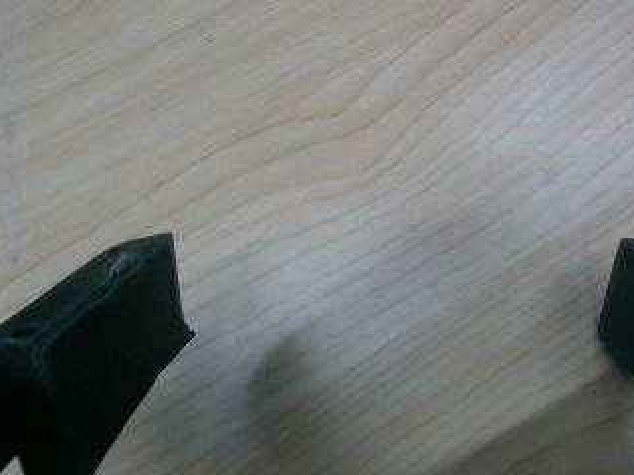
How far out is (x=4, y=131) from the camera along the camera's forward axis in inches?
7.43

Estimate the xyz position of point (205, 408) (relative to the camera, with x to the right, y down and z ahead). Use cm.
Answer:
(-2.8, 4.4, 11.2)

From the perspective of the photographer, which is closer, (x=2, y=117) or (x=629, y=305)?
(x=629, y=305)

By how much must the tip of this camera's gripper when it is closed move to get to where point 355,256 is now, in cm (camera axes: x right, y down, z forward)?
(-0.8, -0.2, 0.5)

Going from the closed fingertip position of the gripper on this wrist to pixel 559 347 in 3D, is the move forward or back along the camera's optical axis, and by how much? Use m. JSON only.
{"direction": "back", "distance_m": 0.019}

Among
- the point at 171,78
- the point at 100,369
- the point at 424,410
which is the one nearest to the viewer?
the point at 100,369

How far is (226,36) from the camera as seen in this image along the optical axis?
0.175 metres

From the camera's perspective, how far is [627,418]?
83mm

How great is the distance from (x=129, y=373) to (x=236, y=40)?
140 mm

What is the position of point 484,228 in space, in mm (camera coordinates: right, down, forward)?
(44, -2, 110)

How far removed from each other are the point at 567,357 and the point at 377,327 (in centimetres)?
4.4

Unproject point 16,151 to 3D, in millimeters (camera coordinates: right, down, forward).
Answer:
(-119, -34, 181)

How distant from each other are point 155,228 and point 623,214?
13.4cm

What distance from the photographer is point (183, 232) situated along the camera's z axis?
0.454 feet

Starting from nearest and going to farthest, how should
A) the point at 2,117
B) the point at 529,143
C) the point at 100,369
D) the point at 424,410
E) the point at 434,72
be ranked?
1. the point at 100,369
2. the point at 424,410
3. the point at 529,143
4. the point at 434,72
5. the point at 2,117

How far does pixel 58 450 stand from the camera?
0.062 metres

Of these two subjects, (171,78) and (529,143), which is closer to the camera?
(529,143)

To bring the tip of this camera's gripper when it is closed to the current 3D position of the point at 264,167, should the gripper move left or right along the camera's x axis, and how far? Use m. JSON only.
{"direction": "left", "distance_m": 0.035}

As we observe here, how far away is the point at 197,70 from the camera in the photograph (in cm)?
17.1

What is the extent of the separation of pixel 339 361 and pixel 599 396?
2.29 inches

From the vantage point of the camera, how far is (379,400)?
10.0 centimetres

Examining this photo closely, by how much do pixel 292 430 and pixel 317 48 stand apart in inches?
5.02

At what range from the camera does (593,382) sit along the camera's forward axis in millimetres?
88

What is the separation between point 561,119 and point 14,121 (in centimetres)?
20.9

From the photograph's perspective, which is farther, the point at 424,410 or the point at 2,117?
the point at 2,117

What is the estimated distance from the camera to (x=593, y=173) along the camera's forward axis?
10.7 centimetres

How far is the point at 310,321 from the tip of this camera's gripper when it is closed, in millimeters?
25
